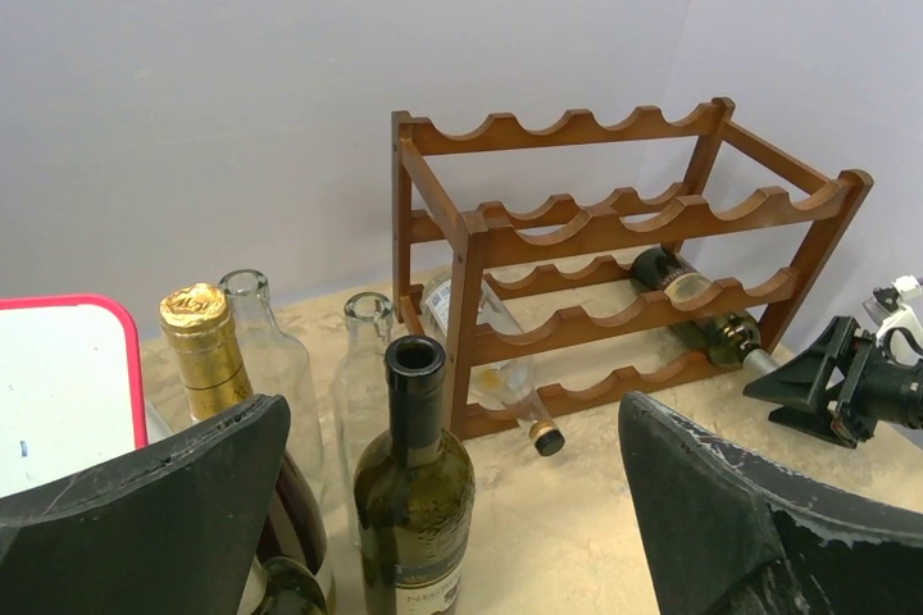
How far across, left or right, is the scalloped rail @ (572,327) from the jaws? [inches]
3.8 right
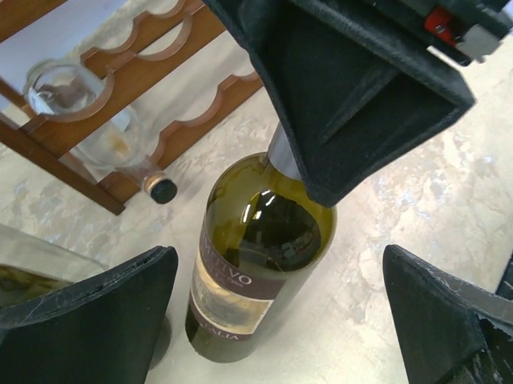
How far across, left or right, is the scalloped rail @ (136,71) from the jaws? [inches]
5.8 left
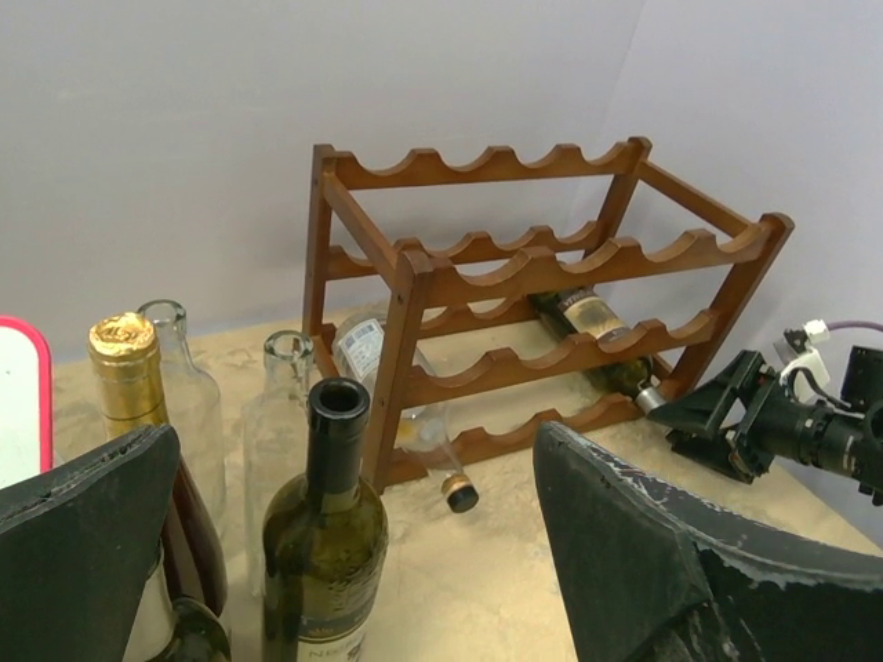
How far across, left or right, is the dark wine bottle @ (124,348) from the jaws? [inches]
3.9 left
